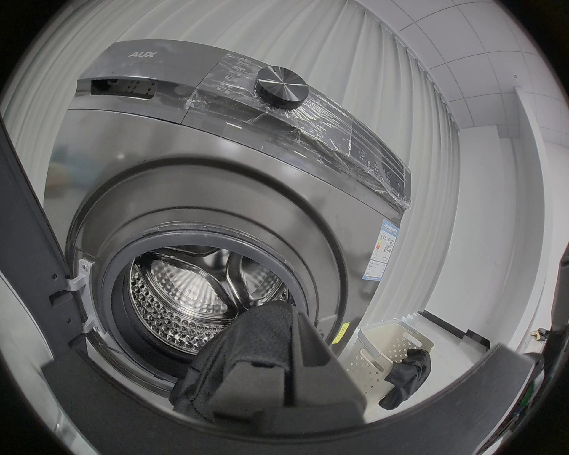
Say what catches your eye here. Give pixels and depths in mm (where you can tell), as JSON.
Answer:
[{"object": "cloth", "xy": [249, 343]}, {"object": "drum", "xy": [189, 296], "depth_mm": 431}]

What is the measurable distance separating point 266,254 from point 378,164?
0.729 ft

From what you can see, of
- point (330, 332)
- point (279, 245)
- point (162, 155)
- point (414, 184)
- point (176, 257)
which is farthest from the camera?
point (414, 184)

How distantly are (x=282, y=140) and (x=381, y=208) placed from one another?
0.198 m

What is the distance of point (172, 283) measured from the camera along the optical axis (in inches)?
16.18

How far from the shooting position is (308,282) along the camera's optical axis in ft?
0.736

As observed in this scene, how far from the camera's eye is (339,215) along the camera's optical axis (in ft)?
0.685

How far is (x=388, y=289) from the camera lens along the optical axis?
39.87 inches

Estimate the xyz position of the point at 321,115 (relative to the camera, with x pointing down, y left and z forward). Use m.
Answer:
(-0.146, -0.049, 0.171)

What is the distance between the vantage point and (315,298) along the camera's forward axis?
23.7 cm

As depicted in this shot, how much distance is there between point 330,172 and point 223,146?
0.431 feet

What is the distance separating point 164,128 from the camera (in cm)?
11.7

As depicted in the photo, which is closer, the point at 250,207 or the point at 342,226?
the point at 250,207

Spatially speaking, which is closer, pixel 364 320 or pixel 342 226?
pixel 342 226

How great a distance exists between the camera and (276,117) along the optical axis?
0.148 meters

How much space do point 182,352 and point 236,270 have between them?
0.287 m

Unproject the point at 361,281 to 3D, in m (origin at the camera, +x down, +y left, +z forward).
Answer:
(0.101, -0.143, 0.258)

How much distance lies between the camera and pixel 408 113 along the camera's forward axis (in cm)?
79.6
